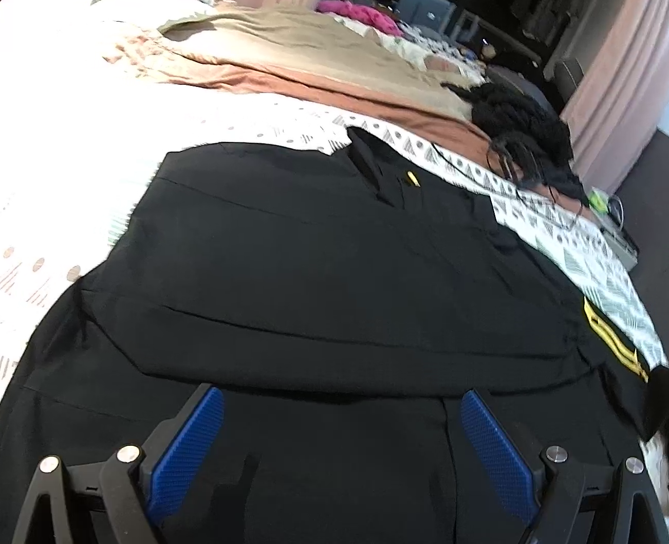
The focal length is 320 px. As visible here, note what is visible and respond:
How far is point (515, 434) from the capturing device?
7.2 cm

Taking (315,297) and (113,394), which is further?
(315,297)

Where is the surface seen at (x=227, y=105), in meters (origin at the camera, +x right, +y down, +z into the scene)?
(-0.179, -0.285, 0.462)

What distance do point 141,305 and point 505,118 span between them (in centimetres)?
88.8

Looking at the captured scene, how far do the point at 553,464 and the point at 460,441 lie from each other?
13.5 cm

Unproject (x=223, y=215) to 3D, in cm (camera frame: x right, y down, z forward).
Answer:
(-9.2, -4.8, 25.0)

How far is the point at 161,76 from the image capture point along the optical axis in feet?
1.674

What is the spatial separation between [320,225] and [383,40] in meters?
1.296

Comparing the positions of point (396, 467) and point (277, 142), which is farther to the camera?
point (277, 142)

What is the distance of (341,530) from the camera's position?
0.121 m

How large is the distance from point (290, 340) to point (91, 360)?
12.9 centimetres

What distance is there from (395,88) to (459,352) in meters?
0.705

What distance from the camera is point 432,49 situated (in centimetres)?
130.6

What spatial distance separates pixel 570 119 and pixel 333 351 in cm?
165.1

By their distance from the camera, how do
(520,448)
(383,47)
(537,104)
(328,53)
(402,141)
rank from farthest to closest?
1. (383,47)
2. (328,53)
3. (537,104)
4. (402,141)
5. (520,448)

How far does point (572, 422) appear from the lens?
0.663 feet

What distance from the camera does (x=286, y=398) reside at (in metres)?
0.170

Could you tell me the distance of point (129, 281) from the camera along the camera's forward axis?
0.178 metres

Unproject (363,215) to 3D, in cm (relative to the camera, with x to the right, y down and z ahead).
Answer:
(2.9, -5.7, 31.2)

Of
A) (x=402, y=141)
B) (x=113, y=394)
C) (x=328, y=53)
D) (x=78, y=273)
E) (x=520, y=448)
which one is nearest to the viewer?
(x=520, y=448)

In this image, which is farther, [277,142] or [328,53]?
[328,53]

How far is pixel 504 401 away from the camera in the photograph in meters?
0.204

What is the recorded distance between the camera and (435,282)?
27.1cm
